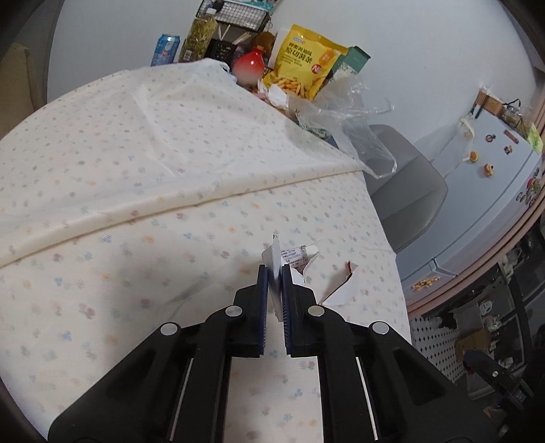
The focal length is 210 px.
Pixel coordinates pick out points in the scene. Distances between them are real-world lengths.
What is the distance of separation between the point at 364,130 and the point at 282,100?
0.26 metres

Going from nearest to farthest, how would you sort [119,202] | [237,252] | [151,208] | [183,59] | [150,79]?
[119,202], [151,208], [237,252], [150,79], [183,59]

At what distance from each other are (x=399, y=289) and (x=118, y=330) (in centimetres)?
34.5

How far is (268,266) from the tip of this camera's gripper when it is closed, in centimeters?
1.0

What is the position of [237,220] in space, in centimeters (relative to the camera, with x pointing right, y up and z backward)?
(-3.6, -0.3, -21.1)

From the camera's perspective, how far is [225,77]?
35.6 cm

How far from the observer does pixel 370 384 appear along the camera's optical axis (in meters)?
0.05

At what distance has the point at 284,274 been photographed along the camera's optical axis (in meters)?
0.11

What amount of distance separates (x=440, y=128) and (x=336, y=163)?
3.244ft

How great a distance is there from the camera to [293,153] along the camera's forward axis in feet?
1.22

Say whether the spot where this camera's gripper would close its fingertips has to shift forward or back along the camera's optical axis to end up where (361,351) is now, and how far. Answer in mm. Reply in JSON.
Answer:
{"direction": "back", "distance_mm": 67}

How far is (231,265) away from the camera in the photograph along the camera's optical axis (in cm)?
17.5

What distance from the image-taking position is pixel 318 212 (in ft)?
0.95

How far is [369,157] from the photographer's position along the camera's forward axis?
472 millimetres

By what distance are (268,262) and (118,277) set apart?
0.11 meters

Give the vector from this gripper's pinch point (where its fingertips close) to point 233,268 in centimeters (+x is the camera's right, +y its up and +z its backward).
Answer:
(-3.3, -0.8, -4.5)

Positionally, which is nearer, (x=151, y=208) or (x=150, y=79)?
(x=151, y=208)

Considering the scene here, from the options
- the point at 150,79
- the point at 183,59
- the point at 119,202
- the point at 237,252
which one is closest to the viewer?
the point at 119,202

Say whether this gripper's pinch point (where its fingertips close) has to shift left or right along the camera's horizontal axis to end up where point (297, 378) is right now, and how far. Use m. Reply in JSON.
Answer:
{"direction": "right", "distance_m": 0.021}

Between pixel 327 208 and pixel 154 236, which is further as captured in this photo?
pixel 327 208

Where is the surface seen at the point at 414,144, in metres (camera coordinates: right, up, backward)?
(0.789, 0.412, -0.920)

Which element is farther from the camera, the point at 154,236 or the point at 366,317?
the point at 366,317

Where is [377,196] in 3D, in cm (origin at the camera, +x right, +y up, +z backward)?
(38.7, 7.9, -69.8)

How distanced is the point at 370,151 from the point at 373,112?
178 mm

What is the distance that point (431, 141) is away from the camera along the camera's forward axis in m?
0.87

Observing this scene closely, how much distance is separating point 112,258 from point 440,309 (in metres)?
2.21

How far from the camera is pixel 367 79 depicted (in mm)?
727
